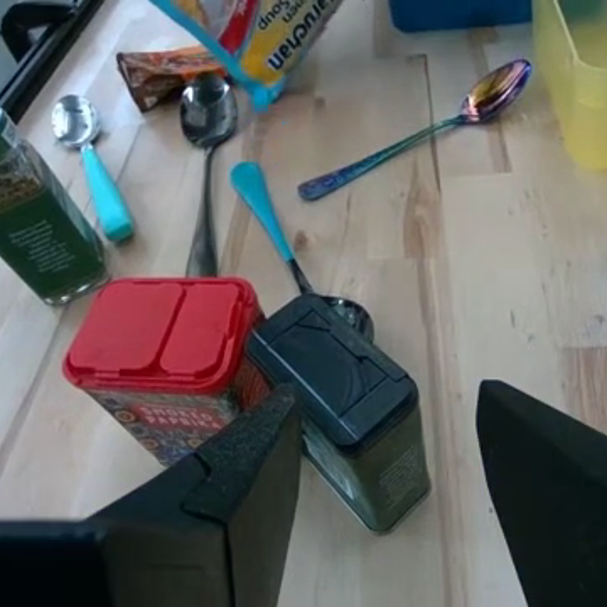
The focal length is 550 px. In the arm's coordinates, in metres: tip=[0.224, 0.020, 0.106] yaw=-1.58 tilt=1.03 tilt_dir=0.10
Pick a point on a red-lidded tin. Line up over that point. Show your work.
Red-lidded tin: pixel (162, 365)
Going straight down, the gripper lands at: (427, 561)
Offset right in the picture ≈ -0.078 m
Offset up in the picture ≈ 0.045 m
Picture right, in the arm's axes = (cos(yaw), sin(yaw)) = (cos(-1.58), sin(-1.58)) = (-0.009, -1.000)
Picture up, in the arm's axes = (-sin(yaw), cos(yaw)) = (1.000, -0.009)
Move = offset right × picture right + offset up × picture up = -0.078 × (-0.009, -1.000) + 0.045 × (1.000, -0.009) = (0.046, 0.078) m
Goal = tip + move = (0.224, 0.020) + (0.046, 0.078) = (0.270, 0.098) m
Length of the move = √(0.046² + 0.078²) = 0.091 m
Lined up already (within 0.02 m)? 0.091 ≥ 0.02, so no
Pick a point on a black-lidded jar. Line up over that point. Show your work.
Black-lidded jar: pixel (344, 413)
Going straight down, the gripper lands at: (427, 561)
Offset right in the picture ≈ -0.016 m
Offset up in the picture ≈ 0.022 m
Picture right, in the arm's axes = (cos(yaw), sin(yaw)) = (cos(-1.58), sin(-1.58)) = (-0.009, -1.000)
Picture up, in the arm's axes = (-sin(yaw), cos(yaw)) = (1.000, -0.009)
Move = offset right × picture right + offset up × picture up = -0.016 × (-0.009, -1.000) + 0.022 × (1.000, -0.009) = (0.022, 0.016) m
Goal = tip + move = (0.224, 0.020) + (0.022, 0.016) = (0.246, 0.036) m
Length of the move = √(0.022² + 0.016²) = 0.027 m
Lined up already (within 0.02 m)? 0.027 ≥ 0.02, so no
